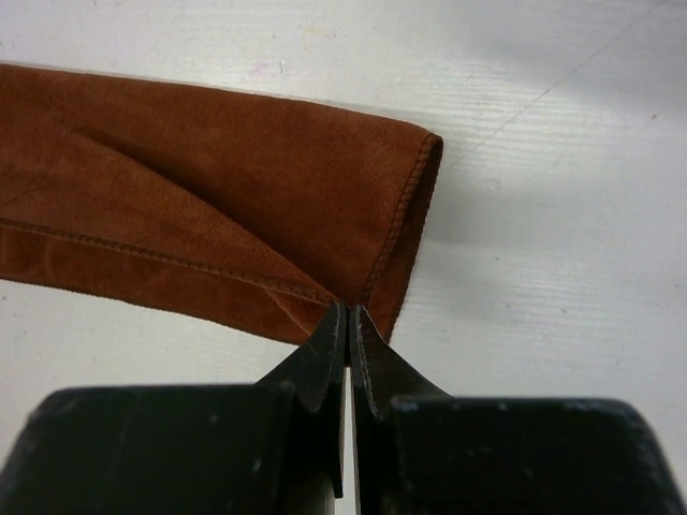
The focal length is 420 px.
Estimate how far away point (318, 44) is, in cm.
22.8
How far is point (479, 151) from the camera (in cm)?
21.7
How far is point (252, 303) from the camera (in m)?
0.273
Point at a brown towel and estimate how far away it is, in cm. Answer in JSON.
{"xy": [237, 209], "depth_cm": 24.7}
